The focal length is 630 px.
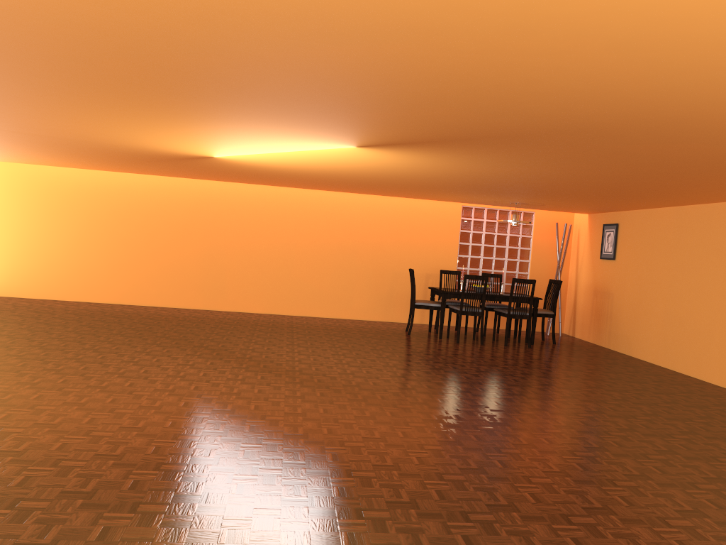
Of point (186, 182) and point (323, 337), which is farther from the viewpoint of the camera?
point (186, 182)

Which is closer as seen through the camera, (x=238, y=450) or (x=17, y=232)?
(x=238, y=450)

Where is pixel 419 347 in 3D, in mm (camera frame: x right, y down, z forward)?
(603, 801, 6731)

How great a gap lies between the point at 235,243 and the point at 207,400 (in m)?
4.85

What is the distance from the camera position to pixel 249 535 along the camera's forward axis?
2.18m

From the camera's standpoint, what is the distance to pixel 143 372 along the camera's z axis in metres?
4.51

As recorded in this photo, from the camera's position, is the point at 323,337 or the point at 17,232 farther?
the point at 17,232

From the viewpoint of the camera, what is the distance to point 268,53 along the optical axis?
234 centimetres

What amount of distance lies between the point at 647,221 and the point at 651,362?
1.60m

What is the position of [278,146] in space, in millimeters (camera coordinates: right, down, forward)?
(-622, -932, 4656)

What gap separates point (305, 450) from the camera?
3101 mm

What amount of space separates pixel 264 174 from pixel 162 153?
132cm

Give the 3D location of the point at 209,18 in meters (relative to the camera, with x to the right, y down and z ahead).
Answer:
(-0.49, -0.81, 2.02)

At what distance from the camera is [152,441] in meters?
3.06

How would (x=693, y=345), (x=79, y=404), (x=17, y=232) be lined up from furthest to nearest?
(x=17, y=232) → (x=693, y=345) → (x=79, y=404)

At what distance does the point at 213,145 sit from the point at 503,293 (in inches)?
175

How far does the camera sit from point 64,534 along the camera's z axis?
208cm

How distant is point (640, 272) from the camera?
7268 mm

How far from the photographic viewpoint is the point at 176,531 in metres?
2.16

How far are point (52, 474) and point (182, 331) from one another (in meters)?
3.99

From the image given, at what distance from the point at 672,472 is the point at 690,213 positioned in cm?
403

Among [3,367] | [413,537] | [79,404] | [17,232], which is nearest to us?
[413,537]

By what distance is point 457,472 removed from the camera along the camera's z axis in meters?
2.96
